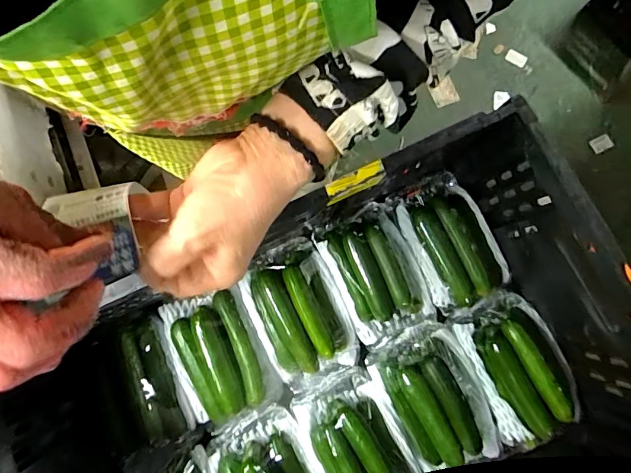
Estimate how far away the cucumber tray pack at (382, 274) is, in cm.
57.1
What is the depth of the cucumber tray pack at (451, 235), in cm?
57.6
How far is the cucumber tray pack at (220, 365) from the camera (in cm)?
54.8
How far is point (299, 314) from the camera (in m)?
0.533
